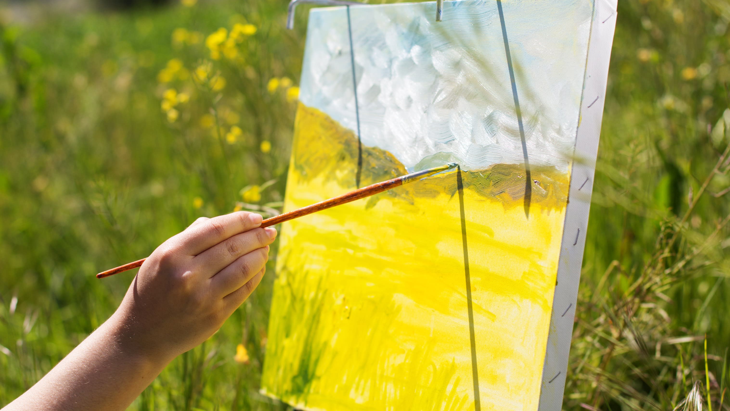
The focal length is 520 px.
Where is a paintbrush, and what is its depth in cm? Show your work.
Position in the image: (321, 206)
Edges: (96, 276), (455, 165)
Apparent size = √((455 − 96)² + (276 − 165)²) = 376 px
True size ≈ 26.5 cm
Depth = focal length × true size / apparent size = 520 × 26.5 / 376 = 36.6 cm
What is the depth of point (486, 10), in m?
0.374
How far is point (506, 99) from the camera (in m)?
0.359
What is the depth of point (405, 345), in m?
0.393
